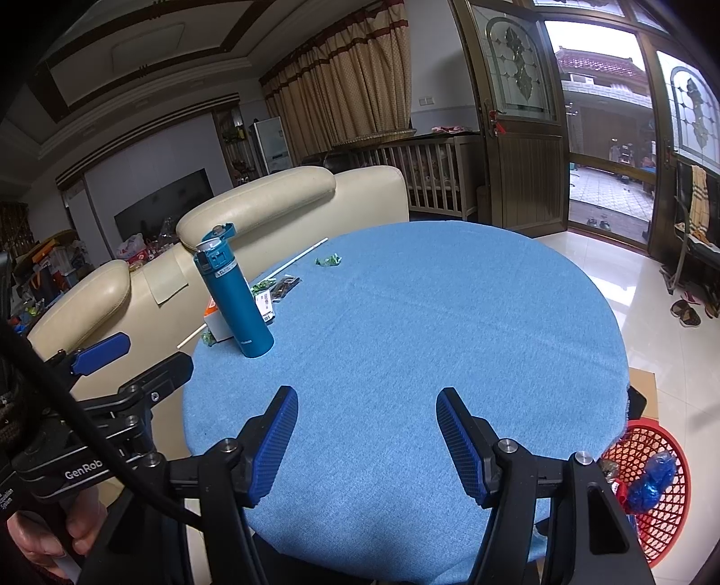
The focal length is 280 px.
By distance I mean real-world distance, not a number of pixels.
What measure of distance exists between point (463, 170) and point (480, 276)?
70.90 inches

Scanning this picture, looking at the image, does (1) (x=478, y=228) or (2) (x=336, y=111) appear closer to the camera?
(1) (x=478, y=228)

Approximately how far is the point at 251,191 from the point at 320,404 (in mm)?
655

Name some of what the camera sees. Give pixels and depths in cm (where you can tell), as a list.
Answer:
- tall teal flask (236,297): 41.3 cm
- crumpled green wrapper (329,260): 72.3 cm
- blue cloth (428,338): 43.0 cm
- dark wrapper (286,286): 65.0 cm
- red mesh basket (648,486)

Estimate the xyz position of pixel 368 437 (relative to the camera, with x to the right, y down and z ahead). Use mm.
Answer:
(6, 145, 312)

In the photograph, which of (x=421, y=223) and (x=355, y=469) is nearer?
(x=355, y=469)

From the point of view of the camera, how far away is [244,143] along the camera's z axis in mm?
3648

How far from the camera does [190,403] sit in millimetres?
405

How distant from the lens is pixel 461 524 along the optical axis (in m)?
0.203

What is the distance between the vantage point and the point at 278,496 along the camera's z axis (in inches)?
10.33

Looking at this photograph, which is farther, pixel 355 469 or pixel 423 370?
pixel 423 370

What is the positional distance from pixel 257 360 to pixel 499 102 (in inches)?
81.81

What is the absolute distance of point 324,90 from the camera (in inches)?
109.68

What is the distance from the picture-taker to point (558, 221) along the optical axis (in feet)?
6.358

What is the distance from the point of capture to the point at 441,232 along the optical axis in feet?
2.506

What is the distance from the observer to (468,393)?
33.2 cm

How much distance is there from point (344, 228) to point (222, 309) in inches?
25.00

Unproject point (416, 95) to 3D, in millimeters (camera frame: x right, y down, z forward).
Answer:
(564, -2360, 2215)
